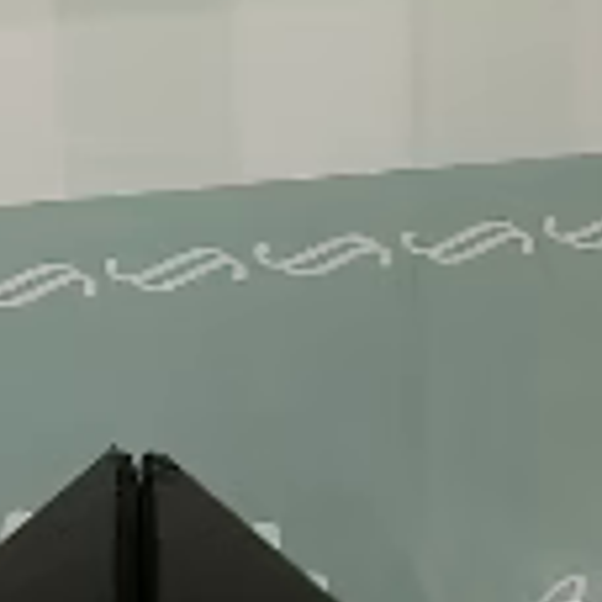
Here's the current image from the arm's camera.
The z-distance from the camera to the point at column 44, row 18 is 10.7 in.
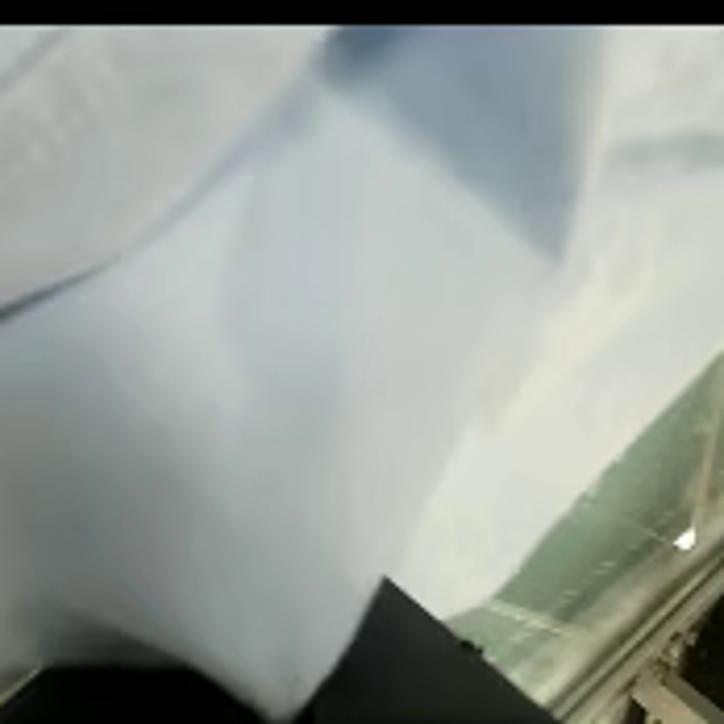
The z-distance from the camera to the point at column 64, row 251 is 6.7 in.
